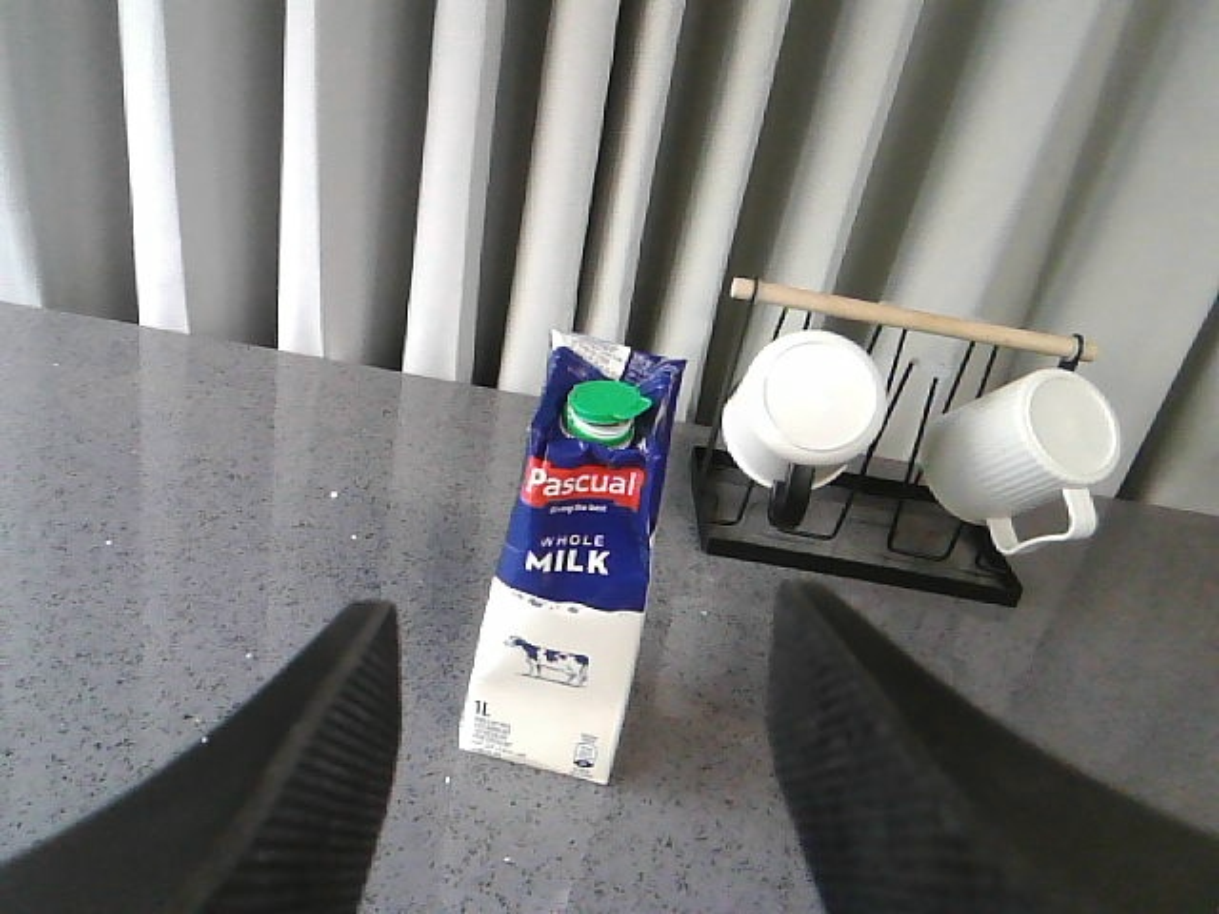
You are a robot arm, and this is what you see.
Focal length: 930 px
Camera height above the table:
0.37 meters
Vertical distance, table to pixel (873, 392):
0.15 meters
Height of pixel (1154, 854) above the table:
0.32 meters
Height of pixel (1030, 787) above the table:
0.32 meters
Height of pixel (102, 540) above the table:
0.00 meters
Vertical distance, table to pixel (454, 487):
0.00 meters
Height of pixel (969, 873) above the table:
0.31 meters
